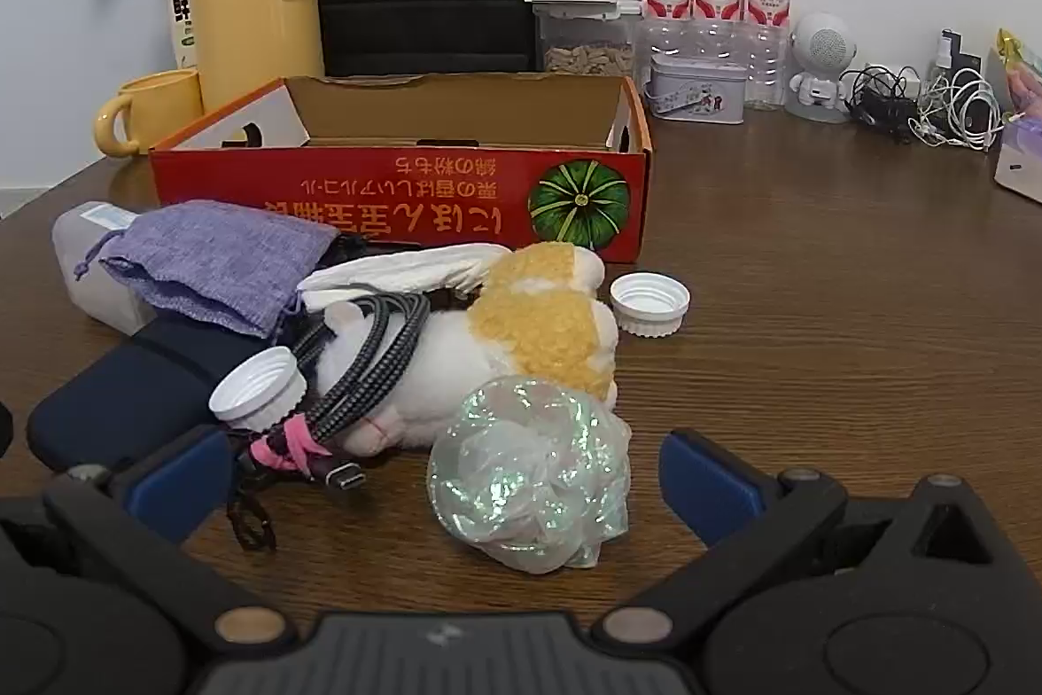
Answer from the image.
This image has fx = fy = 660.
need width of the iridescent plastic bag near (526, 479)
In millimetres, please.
Around 64 mm across.

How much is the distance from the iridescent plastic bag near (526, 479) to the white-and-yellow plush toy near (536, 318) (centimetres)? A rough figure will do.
I'd say 7 cm.

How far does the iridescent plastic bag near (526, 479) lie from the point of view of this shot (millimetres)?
Looks like 184 mm.

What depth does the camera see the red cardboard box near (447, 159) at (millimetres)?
About 378 mm.

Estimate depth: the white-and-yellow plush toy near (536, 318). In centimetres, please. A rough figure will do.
Somewhere near 24 cm.

